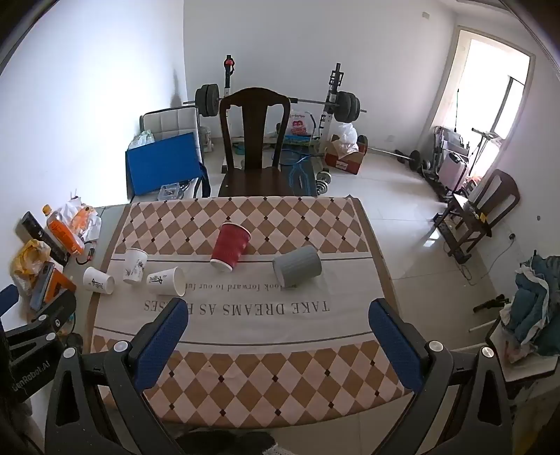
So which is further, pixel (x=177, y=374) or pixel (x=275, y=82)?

pixel (x=275, y=82)

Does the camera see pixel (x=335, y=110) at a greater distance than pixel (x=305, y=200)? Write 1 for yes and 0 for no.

1

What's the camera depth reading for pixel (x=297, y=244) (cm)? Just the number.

64.1

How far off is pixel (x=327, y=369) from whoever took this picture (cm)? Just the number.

42.8

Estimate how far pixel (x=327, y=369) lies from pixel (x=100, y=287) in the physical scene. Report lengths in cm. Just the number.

63.2

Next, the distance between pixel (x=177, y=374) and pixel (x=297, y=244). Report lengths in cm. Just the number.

48.6

